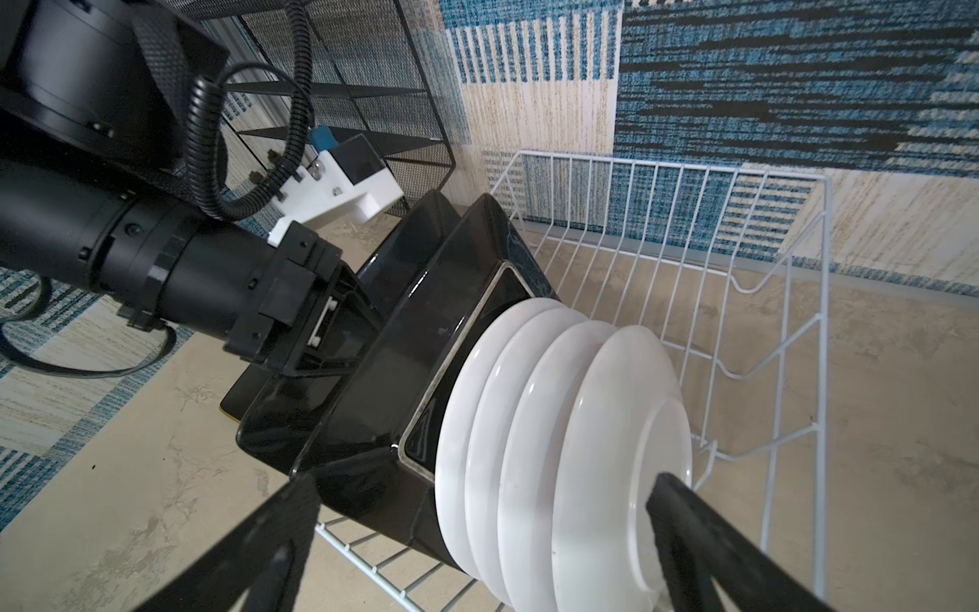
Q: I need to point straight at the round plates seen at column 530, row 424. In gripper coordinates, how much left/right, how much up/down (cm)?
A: Right: 2.8 cm; down: 5.7 cm.
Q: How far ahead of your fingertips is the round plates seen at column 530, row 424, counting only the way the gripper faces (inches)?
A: Approximately 3.2 in.
